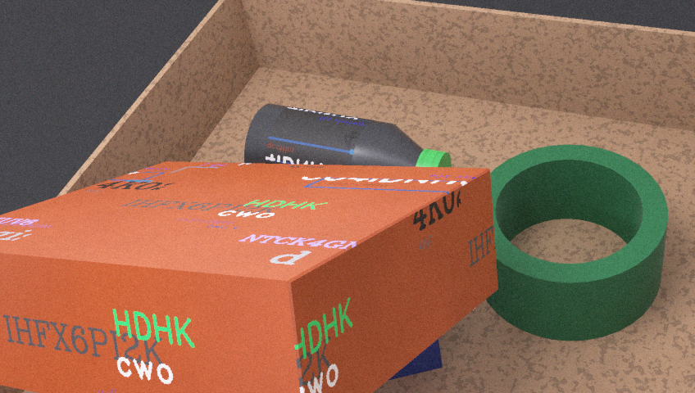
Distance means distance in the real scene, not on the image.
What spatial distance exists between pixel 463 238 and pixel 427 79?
0.885 feet

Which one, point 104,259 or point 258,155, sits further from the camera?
point 258,155

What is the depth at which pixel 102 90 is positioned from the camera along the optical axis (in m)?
0.746

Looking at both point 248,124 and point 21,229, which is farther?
point 248,124

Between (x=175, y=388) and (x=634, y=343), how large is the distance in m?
0.265

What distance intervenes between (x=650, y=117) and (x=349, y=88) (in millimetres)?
206

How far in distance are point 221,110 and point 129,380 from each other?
35.4 centimetres

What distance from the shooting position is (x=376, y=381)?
1.186ft

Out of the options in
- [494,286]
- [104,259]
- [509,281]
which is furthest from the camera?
[509,281]

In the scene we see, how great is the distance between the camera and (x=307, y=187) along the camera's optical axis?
1.451ft

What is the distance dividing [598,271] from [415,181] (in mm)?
117

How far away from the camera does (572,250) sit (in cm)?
56.1

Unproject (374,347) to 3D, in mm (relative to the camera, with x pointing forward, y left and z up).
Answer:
(360, -10, -55)

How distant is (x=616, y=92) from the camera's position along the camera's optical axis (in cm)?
61.7

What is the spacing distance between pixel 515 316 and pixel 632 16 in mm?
294

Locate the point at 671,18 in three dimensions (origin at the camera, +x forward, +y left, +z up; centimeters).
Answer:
(70.3, -23.1, 12.7)

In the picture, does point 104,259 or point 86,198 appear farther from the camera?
point 86,198

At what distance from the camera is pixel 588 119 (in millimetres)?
637

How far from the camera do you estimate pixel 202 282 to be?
33.1 cm

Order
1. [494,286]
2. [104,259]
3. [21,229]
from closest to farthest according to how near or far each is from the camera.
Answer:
[104,259], [21,229], [494,286]

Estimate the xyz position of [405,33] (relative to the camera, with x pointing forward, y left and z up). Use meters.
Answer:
(0.652, -0.038, 0.108)

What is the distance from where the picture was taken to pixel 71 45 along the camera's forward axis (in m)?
0.796

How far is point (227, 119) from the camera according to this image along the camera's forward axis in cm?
69.2
